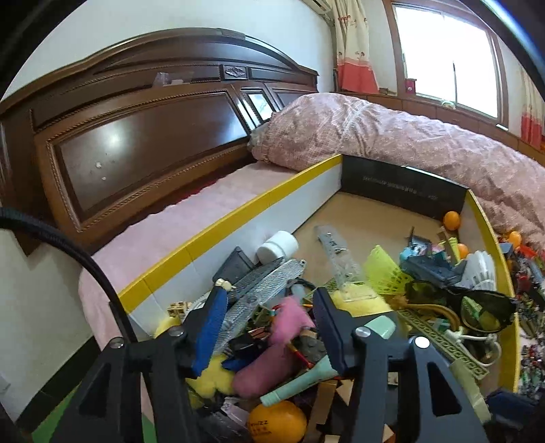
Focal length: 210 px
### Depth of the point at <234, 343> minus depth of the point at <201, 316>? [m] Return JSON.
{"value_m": 0.054}

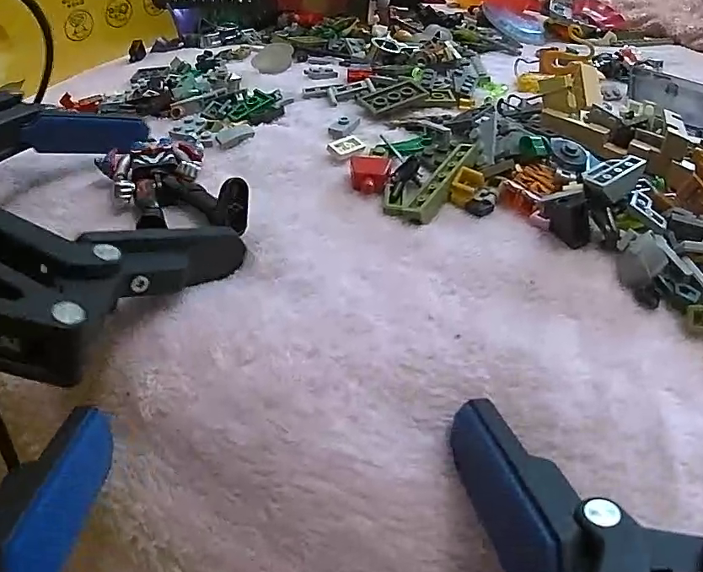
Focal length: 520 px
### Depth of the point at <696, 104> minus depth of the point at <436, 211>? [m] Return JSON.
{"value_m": 0.079}

